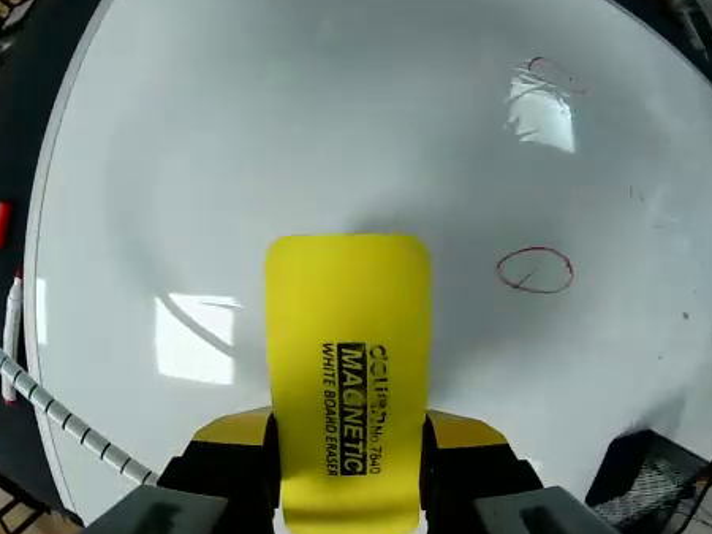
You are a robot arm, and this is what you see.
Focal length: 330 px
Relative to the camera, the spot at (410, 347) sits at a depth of 8.8 centimeters.
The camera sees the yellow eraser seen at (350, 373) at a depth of 8.6 centimeters.
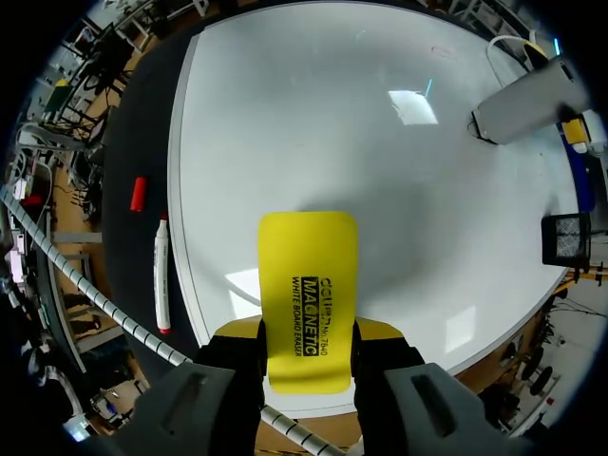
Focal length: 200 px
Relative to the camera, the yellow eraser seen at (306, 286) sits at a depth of 8.8 centimeters.
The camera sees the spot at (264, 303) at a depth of 8.9 centimeters.
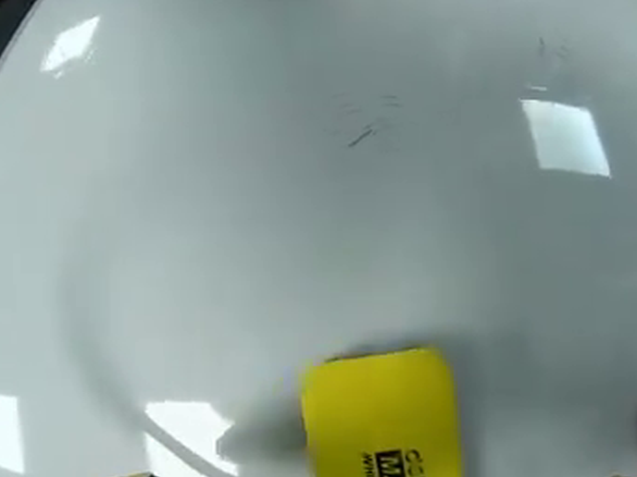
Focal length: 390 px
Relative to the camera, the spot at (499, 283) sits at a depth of 14.6 centimeters.
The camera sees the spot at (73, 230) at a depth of 18.0 centimeters.
